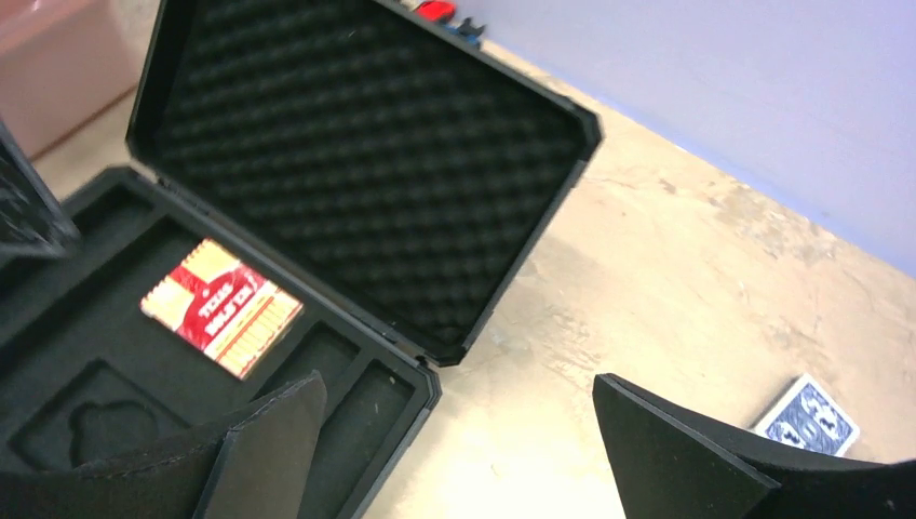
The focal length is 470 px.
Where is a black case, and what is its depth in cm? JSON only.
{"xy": [348, 148], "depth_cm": 35.9}
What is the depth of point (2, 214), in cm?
17.9
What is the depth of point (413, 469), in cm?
37.3
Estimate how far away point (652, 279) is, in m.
0.49
